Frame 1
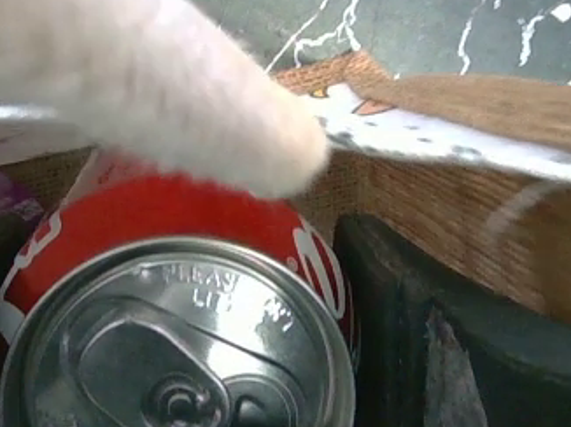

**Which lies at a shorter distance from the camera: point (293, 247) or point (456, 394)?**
point (456, 394)

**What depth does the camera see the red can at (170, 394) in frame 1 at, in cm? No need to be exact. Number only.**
10

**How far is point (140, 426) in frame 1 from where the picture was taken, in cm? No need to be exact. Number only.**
11

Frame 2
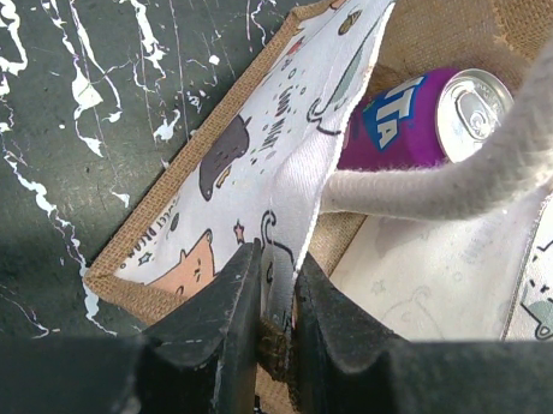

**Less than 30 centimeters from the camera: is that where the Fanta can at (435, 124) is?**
Yes

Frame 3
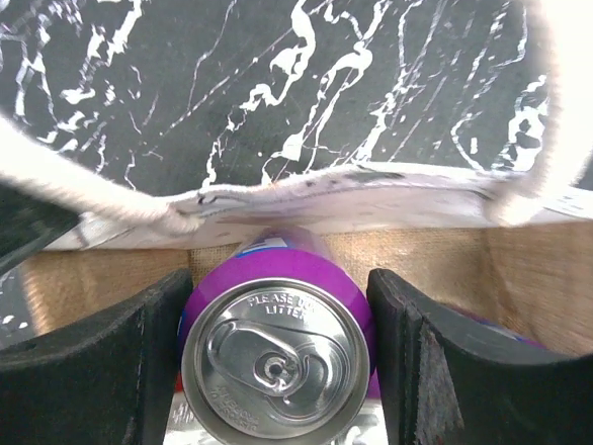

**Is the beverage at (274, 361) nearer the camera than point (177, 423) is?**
Yes

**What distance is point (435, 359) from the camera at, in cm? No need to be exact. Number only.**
8

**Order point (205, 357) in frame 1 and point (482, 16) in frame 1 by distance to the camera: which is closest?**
point (205, 357) in frame 1

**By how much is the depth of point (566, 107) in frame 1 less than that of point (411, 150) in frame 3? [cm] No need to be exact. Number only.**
17

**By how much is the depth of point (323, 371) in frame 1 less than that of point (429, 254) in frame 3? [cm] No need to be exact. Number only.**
16

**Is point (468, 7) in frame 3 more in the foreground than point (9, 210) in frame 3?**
No

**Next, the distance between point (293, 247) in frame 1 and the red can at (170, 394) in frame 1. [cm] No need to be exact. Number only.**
3

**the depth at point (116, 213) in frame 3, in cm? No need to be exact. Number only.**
11

